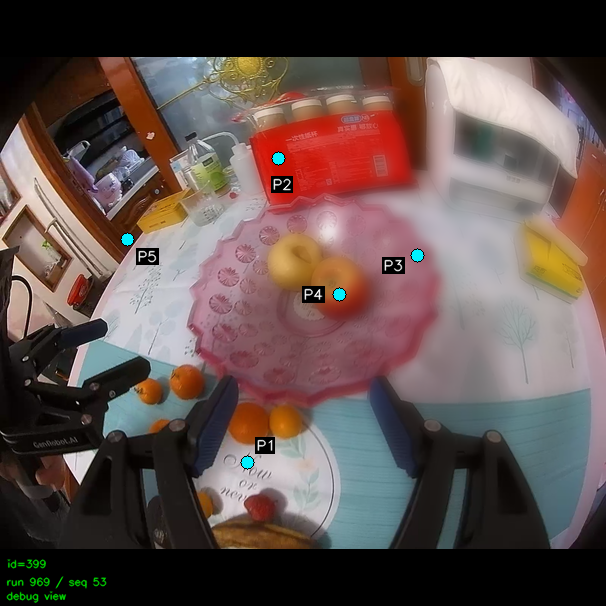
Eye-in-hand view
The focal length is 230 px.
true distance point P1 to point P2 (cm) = 45.3
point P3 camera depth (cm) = 22.5
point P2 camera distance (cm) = 33.2
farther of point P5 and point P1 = point P5
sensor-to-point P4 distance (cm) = 23.5
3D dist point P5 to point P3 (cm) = 151.9
